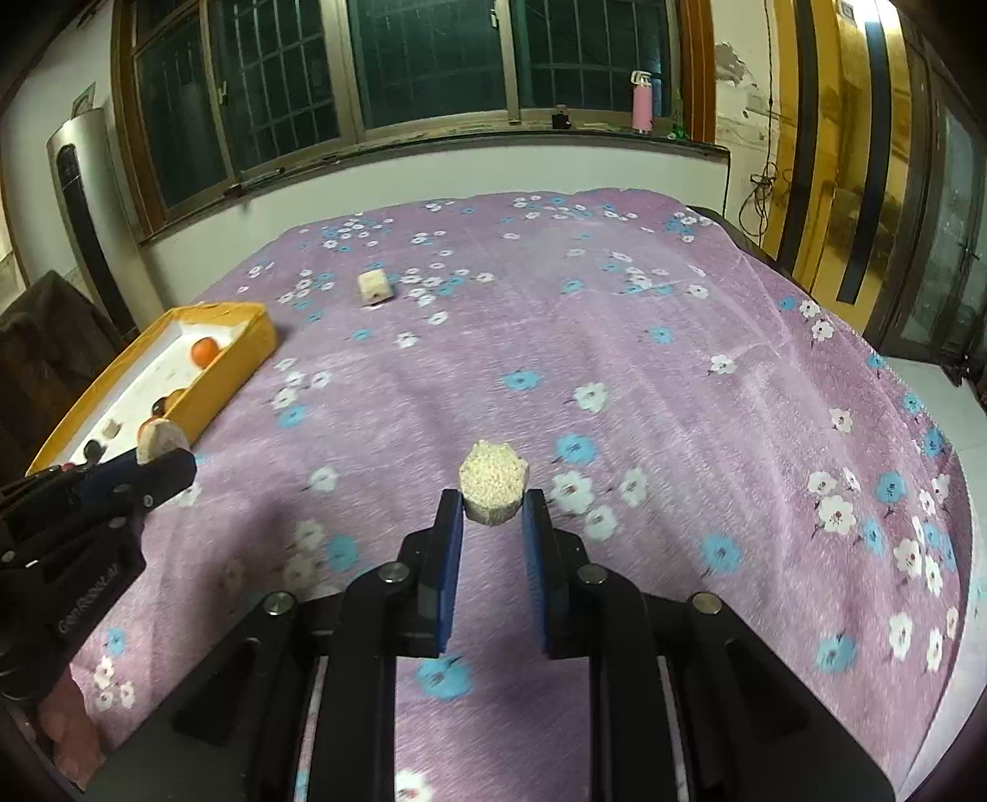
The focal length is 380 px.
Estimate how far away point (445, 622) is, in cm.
6.8
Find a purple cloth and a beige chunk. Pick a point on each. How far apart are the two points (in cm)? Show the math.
Purple cloth: pixel (701, 421), depth: about 19.8 cm
Beige chunk: pixel (491, 474), depth: about 12.1 cm
Gap across the image: about 12.4 cm
Depth gap = 19.8 - 12.1 = 7.7 cm
Distance = sqrt(gap across the image^2 + depth gap^2) = sqrt(12.4^2 + 7.7^2) = 14.6 cm
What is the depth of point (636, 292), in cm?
31.5
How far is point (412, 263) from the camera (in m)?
0.429
